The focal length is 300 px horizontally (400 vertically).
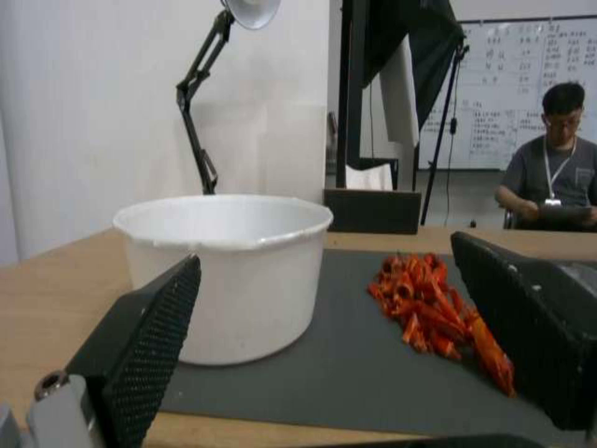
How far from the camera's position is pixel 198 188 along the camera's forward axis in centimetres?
85.4

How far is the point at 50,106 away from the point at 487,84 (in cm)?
283.9

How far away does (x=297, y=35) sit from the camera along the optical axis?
77.2 centimetres

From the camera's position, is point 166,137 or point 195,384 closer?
point 195,384

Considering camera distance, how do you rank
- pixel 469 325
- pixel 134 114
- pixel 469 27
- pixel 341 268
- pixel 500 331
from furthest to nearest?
pixel 469 27 > pixel 134 114 > pixel 341 268 > pixel 469 325 > pixel 500 331

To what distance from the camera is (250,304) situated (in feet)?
0.81

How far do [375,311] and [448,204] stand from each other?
276.6 cm

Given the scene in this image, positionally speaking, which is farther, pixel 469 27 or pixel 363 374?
pixel 469 27

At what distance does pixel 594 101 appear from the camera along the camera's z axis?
239.4cm

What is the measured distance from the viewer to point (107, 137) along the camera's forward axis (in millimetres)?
858

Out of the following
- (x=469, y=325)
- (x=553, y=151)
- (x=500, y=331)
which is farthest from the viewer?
(x=553, y=151)

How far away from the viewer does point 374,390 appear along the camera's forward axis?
238mm

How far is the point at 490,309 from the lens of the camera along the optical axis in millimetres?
93

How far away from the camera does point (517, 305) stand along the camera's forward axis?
81mm

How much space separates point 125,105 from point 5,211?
1.319 feet

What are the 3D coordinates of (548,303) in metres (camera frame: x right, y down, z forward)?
(0.061, 0.014, 0.072)

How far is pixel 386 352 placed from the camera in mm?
285

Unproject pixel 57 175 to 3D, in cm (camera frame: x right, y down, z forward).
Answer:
(-71.9, -11.7, 89.0)

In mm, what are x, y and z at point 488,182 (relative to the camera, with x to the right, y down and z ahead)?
(1726, -312, 2721)

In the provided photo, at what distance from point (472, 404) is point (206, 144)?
0.77 m

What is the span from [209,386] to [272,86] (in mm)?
672

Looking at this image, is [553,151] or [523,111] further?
[523,111]

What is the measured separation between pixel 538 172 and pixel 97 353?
2.49 metres
